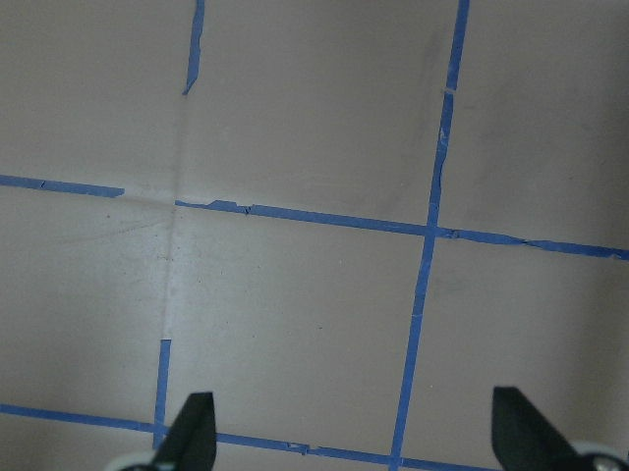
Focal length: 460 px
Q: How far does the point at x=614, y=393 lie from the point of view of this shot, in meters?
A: 0.454 m
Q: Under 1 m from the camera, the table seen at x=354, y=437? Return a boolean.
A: True
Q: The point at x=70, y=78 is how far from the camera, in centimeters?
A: 44.0 cm
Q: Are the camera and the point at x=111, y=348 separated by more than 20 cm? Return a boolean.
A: True
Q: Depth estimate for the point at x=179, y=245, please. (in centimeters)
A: 45.4 cm
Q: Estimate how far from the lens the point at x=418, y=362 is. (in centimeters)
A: 45.8 cm
